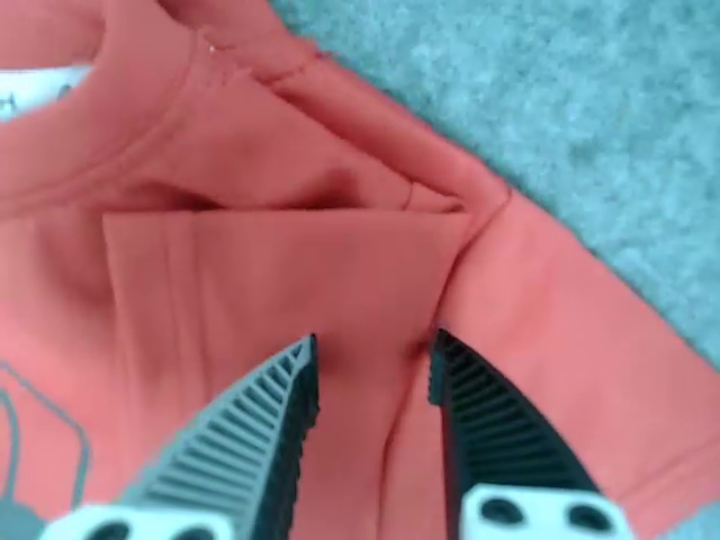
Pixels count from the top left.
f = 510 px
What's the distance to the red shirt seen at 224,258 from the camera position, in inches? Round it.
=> approximately 5 inches
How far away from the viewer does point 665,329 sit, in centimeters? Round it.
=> approximately 13 centimeters
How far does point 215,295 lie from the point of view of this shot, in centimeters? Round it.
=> approximately 13 centimeters
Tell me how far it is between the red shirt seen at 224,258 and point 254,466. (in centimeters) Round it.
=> approximately 6 centimeters
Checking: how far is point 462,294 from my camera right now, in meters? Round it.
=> approximately 0.13 meters
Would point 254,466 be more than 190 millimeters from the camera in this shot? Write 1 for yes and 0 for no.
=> 0
